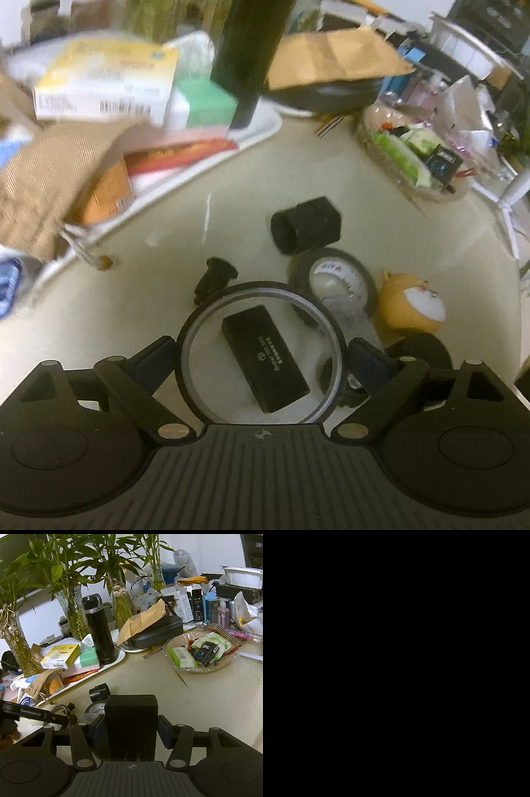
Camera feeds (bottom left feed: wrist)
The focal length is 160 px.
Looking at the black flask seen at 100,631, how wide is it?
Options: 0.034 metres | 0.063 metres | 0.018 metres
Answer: 0.063 metres
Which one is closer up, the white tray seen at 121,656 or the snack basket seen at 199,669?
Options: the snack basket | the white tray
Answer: the snack basket
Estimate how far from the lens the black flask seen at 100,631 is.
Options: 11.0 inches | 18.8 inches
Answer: 18.8 inches
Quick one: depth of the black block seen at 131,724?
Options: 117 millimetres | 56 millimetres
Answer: 117 millimetres
